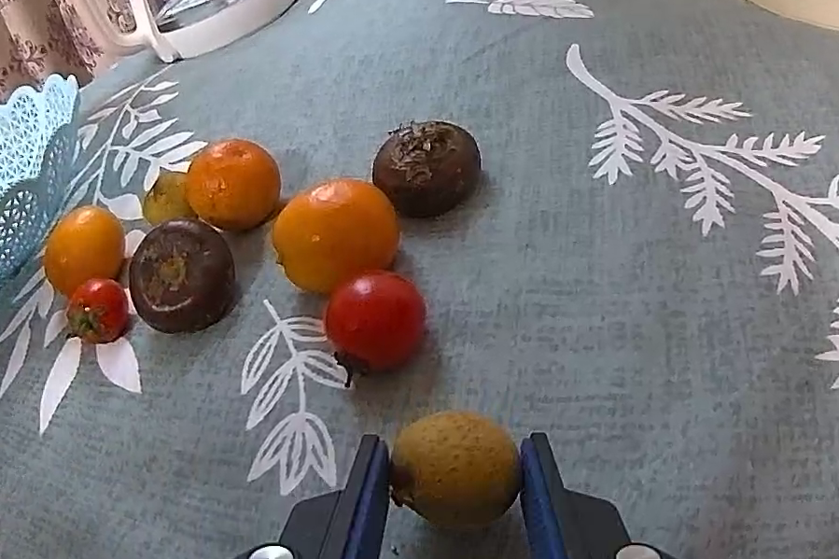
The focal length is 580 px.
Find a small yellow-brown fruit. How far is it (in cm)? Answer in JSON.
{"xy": [456, 470], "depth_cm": 11.1}
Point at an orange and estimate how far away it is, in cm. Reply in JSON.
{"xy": [337, 230], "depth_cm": 17.5}
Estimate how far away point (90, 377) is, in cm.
19.3
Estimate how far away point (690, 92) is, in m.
0.23
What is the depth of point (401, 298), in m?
0.16
